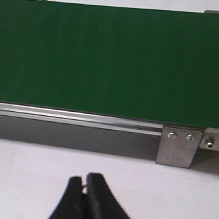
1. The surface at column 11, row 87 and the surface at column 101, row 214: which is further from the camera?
surface at column 11, row 87
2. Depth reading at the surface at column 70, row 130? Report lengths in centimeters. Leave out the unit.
31.9
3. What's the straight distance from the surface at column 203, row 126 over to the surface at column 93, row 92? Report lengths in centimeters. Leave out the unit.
10.0
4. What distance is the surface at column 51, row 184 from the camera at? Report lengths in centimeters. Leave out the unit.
32.9
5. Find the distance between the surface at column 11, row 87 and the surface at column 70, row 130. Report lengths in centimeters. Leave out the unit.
6.9
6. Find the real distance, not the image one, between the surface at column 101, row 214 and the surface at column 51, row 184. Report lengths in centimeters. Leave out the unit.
25.5
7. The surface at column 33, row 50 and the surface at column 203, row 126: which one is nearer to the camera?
surface at column 203, row 126
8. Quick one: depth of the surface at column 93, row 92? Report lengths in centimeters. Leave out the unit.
30.7
